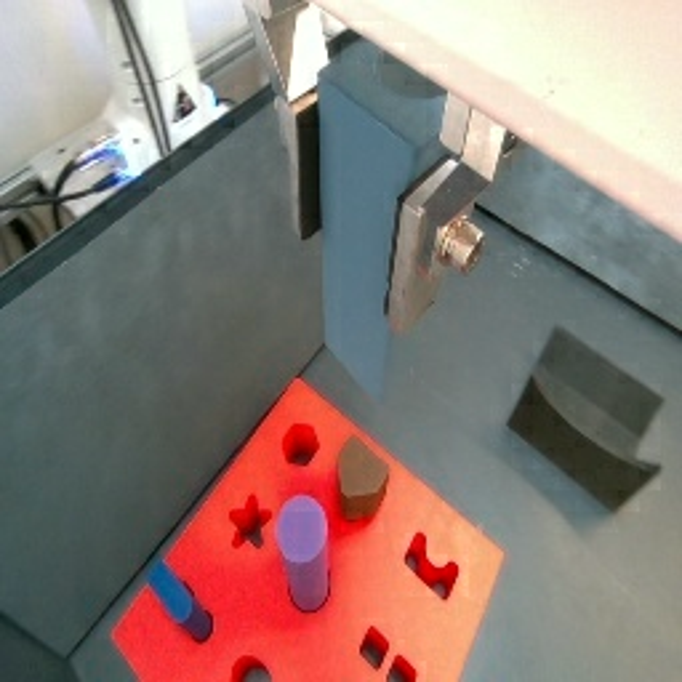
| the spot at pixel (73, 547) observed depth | 36.1 centimeters |
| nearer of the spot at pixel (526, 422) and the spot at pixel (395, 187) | the spot at pixel (395, 187) |
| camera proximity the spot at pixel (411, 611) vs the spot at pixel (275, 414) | the spot at pixel (411, 611) |
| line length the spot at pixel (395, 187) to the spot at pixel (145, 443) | 35.4 centimeters |
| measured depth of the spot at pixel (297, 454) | 43.4 centimeters |
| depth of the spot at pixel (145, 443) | 39.5 centimeters |
